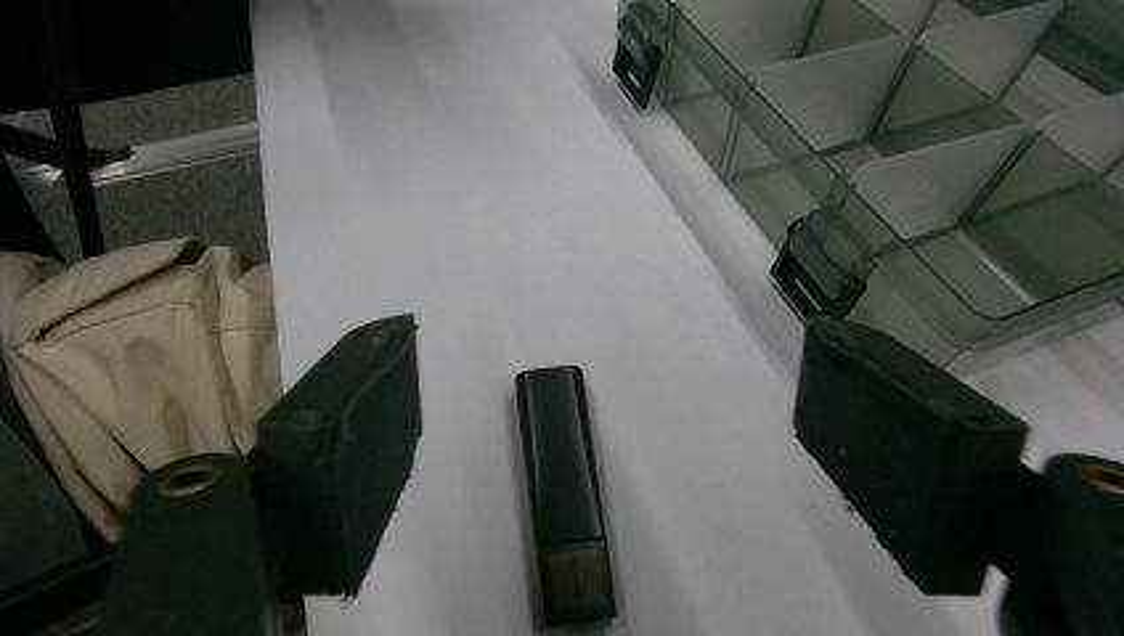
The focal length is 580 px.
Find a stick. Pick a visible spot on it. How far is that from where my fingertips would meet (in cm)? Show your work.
Where the fingertips would meet: at (606, 351), depth ≈ 11.2 cm
Stick: at (565, 488), depth ≈ 13.6 cm
Forward = object depth - fingertip depth = 13.6 - 11.2 = 2.4 cm
Right of the fingertips ≈ -0.8 cm
Down from the fingertips ≈ 3.4 cm
Distance = √(forward² + right² + down²) = √(2.4² + (-0.8)² + 3.4²) = 4.2 cm
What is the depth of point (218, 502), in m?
0.060
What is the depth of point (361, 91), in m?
0.245
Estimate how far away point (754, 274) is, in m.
0.185
